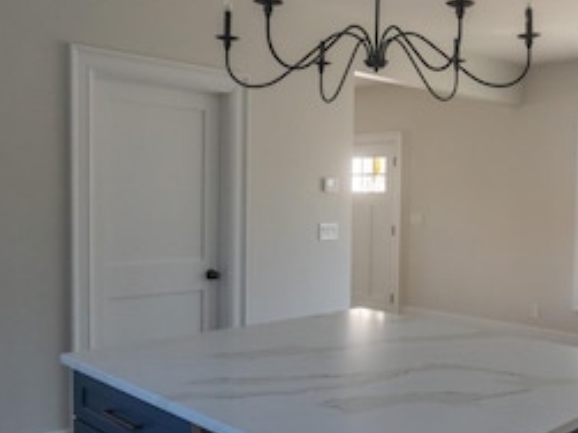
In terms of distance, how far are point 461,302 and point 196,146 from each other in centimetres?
370

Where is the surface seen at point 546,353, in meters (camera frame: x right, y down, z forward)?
(0.85, 0.45, 2.07)

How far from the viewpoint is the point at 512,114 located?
246 inches

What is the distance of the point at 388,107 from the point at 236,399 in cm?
616

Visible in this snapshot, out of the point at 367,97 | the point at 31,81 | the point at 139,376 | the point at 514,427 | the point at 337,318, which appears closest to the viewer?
the point at 514,427

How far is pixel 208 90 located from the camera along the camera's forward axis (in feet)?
13.9

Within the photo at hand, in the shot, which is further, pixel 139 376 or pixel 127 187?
pixel 127 187

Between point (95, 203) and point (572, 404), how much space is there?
114 inches

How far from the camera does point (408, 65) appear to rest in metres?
5.12

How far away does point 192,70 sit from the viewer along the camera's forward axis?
409 centimetres

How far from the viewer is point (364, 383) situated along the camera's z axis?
1.82 m

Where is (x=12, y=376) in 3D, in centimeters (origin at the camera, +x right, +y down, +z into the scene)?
(-130, 79, 362)

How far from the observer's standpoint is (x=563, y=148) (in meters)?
5.83

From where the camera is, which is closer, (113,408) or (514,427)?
(514,427)

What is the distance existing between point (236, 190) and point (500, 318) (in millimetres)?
3418

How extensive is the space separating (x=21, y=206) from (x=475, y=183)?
14.4ft

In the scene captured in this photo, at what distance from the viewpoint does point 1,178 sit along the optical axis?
357 centimetres

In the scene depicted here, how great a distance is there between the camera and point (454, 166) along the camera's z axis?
22.4 ft

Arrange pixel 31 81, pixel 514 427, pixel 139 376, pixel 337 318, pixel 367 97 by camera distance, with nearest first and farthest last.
pixel 514 427 → pixel 139 376 → pixel 337 318 → pixel 31 81 → pixel 367 97

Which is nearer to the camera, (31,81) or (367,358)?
(367,358)

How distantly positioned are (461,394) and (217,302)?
2843 mm

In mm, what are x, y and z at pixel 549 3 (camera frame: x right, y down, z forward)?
(1663, -1366, 4060)

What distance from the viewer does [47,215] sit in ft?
12.1
